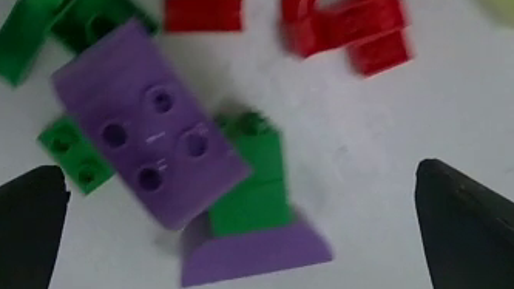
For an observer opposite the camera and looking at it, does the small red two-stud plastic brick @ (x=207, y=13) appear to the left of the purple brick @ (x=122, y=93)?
Yes

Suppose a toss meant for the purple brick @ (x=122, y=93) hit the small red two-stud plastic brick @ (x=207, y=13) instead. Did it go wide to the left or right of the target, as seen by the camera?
Right

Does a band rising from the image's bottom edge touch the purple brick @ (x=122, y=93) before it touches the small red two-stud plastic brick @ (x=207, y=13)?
Yes

